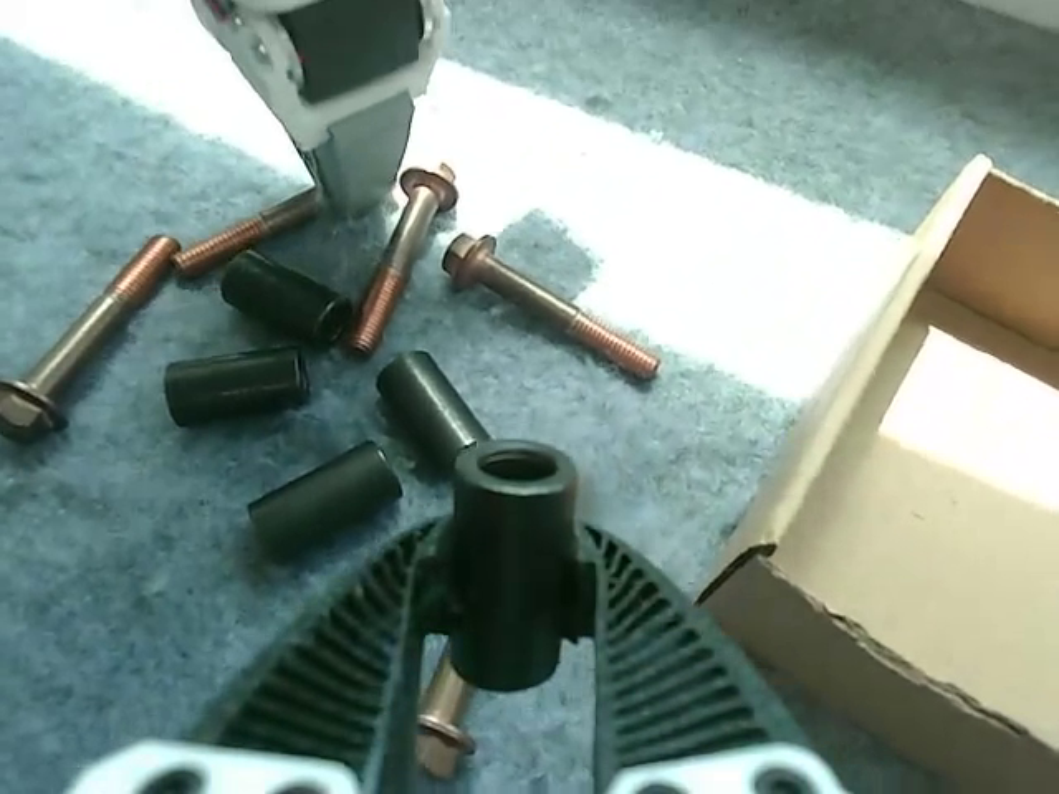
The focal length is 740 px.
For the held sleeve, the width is 2.0 centimetres.
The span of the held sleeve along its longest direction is 3.8 centimetres.
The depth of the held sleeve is 10.7 centimetres.
